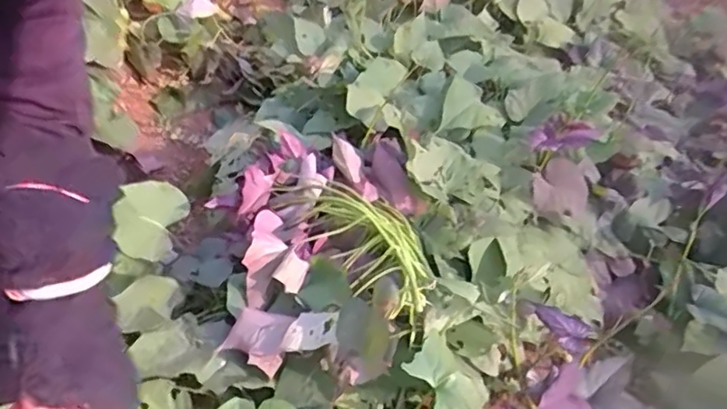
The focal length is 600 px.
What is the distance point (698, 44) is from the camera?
1.632 metres

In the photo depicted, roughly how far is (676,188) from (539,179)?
32.3 centimetres

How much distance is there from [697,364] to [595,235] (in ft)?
0.777

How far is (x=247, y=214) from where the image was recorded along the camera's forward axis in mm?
873

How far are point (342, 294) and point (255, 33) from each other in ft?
3.507

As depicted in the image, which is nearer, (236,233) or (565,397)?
(565,397)

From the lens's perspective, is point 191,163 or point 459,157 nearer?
point 459,157

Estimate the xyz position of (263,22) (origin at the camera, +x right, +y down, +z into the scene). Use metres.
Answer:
(-0.274, -0.497, 1.638)

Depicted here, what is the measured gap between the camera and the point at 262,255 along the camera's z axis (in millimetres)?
771

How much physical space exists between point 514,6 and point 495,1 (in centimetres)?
5.3

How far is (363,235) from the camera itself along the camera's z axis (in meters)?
0.819

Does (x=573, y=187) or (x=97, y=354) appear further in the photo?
(x=573, y=187)

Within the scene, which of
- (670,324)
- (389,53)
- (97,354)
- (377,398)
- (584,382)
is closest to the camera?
(97,354)

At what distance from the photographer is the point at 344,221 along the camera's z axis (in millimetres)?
808

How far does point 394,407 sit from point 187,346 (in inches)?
10.39

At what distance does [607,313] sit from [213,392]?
608 mm

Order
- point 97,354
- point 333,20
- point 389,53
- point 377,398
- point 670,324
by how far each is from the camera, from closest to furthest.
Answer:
point 97,354
point 377,398
point 670,324
point 389,53
point 333,20

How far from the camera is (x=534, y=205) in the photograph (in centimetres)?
89.8

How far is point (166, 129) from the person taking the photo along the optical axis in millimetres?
1321

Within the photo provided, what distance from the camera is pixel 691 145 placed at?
1256 millimetres

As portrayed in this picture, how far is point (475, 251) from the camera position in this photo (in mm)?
848

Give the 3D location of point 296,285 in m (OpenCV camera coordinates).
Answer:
(-0.085, 0.104, 0.762)

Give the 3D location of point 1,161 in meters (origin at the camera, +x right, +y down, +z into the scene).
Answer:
(-0.198, -0.024, 0.329)
